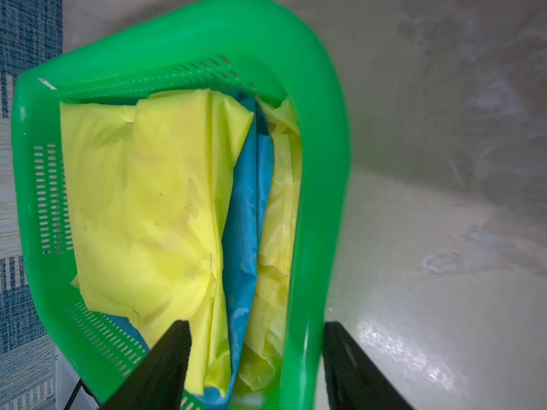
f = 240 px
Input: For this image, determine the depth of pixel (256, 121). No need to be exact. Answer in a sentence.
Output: The range from the camera to pixel (256, 121) is 15cm.
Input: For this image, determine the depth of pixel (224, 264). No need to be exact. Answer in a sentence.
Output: The range from the camera to pixel (224, 264) is 16cm.
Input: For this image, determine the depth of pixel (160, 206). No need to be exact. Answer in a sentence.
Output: The range from the camera to pixel (160, 206) is 16cm.
